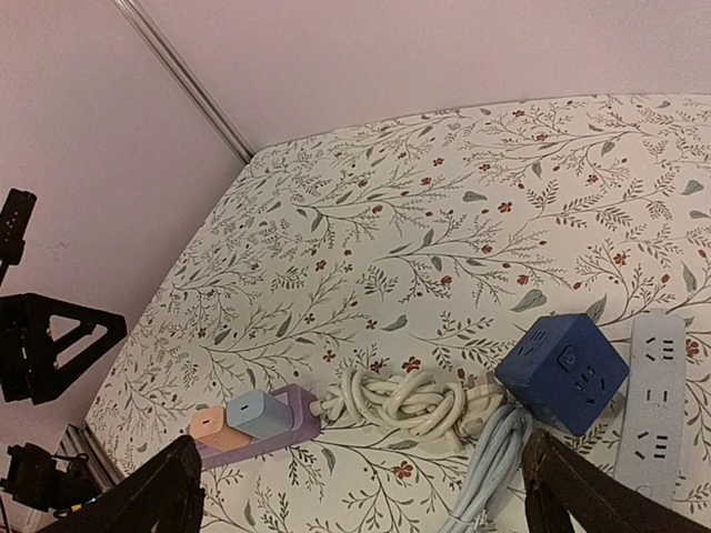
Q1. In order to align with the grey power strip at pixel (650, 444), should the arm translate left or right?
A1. right

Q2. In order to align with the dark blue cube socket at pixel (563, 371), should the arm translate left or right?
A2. right

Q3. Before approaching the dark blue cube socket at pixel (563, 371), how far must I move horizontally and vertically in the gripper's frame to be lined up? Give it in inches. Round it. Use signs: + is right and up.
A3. 5, -2

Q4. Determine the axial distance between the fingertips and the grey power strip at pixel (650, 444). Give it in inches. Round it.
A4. 2

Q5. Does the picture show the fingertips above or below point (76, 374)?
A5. below

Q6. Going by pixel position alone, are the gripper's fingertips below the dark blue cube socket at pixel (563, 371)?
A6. yes

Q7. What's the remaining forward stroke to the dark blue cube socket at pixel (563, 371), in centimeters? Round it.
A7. 9

